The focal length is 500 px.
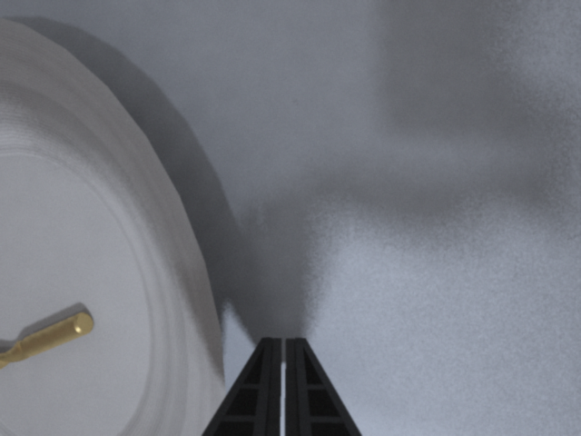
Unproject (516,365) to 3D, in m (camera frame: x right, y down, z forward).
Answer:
(0.050, 0.033, 0.110)

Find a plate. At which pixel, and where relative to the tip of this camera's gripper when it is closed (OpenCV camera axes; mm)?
(95, 262), offset (-60, -24, 32)

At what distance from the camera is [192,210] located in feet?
0.47

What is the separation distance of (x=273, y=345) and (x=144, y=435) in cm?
6.5

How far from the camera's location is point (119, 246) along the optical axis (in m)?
0.15

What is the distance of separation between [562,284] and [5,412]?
7.75 inches

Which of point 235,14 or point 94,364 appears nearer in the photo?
point 235,14

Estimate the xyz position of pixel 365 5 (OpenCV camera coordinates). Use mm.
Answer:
(17, -48, 114)

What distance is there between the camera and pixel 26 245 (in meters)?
0.17

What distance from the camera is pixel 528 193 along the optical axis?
0.10 metres

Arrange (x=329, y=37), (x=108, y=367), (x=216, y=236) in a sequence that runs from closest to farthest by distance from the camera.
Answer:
1. (x=329, y=37)
2. (x=216, y=236)
3. (x=108, y=367)

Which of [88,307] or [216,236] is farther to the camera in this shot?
[88,307]

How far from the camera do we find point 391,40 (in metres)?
0.11

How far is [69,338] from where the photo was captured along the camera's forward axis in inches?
6.28

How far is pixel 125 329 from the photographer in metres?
0.16

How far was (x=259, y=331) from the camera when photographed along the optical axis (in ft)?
0.46

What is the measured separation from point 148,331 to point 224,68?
8.1cm
